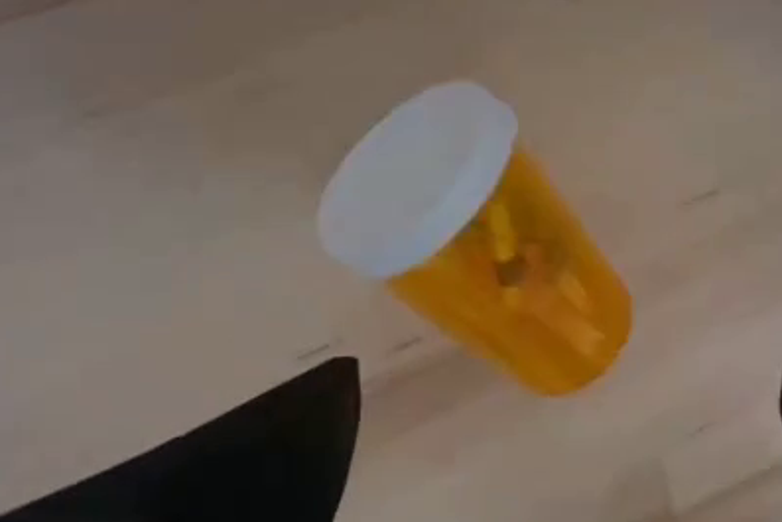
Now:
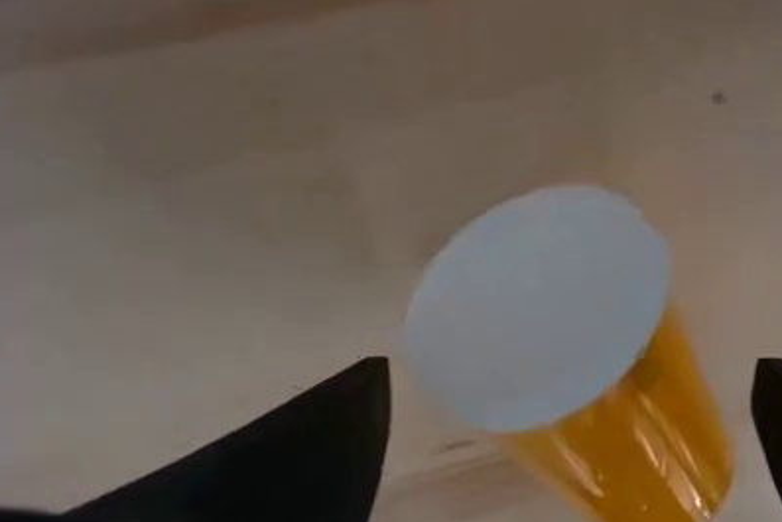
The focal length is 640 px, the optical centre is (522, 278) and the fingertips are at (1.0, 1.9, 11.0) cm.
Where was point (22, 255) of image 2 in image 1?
[7, 198]
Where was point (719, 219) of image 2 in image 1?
[588, 104]
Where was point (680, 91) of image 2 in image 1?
out of view
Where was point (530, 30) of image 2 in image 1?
out of view
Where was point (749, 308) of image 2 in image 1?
[634, 185]
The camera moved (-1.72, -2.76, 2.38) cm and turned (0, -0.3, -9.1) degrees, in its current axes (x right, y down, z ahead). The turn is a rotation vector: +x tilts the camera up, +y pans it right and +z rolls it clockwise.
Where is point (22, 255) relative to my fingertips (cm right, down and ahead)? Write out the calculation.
Match in image 1: (7, 198)
Lens distortion: small
With the camera's turn undone = (7, 198) rotated by (0, 0.3, 9.1) degrees = (32, 118)
Shift in y = 118 - 255 = -137 px
Pixels from centre = 118 - 278 = -160 px
Depth = (focal length * move down - pixels from centre * move ahead) / shift = (640 * (-2.76) - (-160) * 2.38) / (-137) = (-1766.4 - (-380.8)) / (-137) = -1385.6 / (-137) = 10.1 cm
Right of the camera = (x - centre x) * depth / focal length = (22 - 522) * 10.1 / 640 = -7.9 cm
Down from the camera = (y - centre y) * depth / focal length = (255 - 278) * 10.1 / 640 = -0.4 cm
From the fingertips = (right, down, depth) - fingertips = (-7.9, -0.4, 10.1) - (1.0, 1.9, 11.0) = (-8.9, -2.3, -0.9) cm
If I closed now, would that point be between the fingertips? no
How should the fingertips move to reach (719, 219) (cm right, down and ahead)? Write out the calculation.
Match in image 1: (588, 104)
Lens distortion: small
With the camera's turn undone = (588, 104) rotated by (0, 0.3, 9.1) degrees = (618, 117)
Shift in y = 117 - 219 = -102 px
Pixels from centre = 117 - 278 = -161 px
Depth = (focal length * move down - pixels from centre * move ahead) / shift = (640 * (-2.76) - (-161) * 2.38) / (-102) = (-1766.4 - (-383.18)) / (-102) = -1383.22 / (-102) = 13.6 cm
Right of the camera = (x - centre x) * depth / focal length = (719 - 522) * 13.6 / 640 = 4.2 cm
Down from the camera = (y - centre y) * depth / focal length = (219 - 278) * 13.6 / 640 = -1.3 cm
From the fingertips = (right, down, depth) - fingertips = (4.2, -1.3, 13.6) - (1.0, 1.9, 11.0) = (3.2, -3.2, 2.6) cm
If I closed now, would that point be between the fingertips? no
